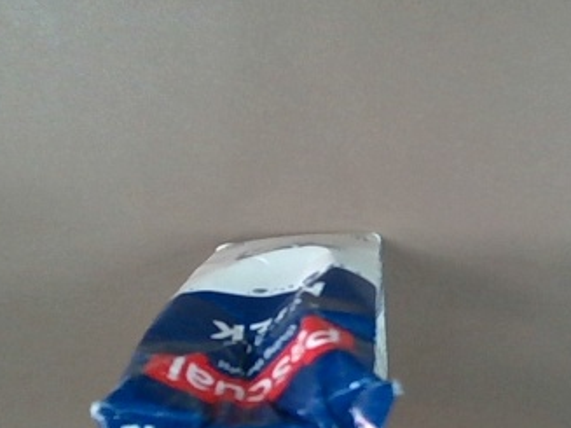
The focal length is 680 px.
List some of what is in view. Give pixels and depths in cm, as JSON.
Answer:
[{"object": "carton", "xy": [266, 378], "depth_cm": 14.1}]

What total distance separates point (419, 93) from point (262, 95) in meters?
0.068

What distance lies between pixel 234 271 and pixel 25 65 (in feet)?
0.513

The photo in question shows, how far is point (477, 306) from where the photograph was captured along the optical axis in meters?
0.304

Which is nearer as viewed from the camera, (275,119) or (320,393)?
(320,393)

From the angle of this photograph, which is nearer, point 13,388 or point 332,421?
point 332,421

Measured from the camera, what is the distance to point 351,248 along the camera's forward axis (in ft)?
0.882

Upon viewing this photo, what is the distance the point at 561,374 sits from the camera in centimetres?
30.4

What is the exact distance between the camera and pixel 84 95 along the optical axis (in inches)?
12.24

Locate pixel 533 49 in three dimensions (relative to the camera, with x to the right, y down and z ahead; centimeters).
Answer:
(10.7, -7.0, 29.0)

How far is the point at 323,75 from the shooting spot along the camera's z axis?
300 millimetres

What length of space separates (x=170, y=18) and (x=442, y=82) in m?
0.119

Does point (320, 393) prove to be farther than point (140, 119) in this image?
No

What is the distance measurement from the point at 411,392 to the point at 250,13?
18.5 cm

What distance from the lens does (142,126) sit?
31.0 cm

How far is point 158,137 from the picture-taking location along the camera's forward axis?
31.0 cm

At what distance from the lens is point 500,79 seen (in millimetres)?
293

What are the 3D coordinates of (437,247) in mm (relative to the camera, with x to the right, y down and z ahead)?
(69, 15, 303)
